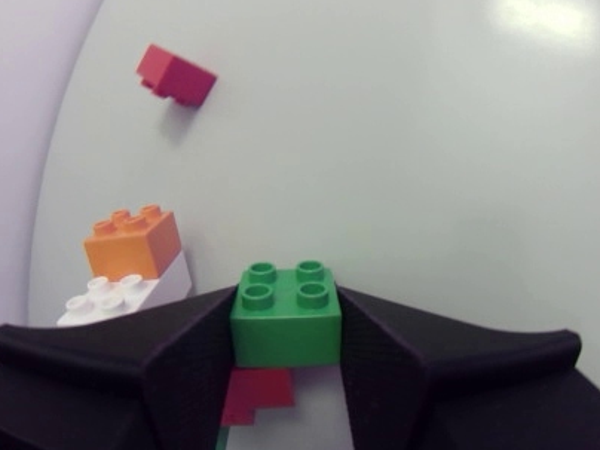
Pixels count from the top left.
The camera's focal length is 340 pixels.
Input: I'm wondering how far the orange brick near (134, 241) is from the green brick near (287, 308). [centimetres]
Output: 6.3
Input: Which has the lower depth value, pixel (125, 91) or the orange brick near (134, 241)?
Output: orange brick near (134, 241)
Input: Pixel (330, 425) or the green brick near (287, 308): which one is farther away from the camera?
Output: pixel (330, 425)
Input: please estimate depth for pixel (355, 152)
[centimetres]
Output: 12.4
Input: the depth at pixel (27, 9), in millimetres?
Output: 227
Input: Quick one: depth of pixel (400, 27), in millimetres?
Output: 116
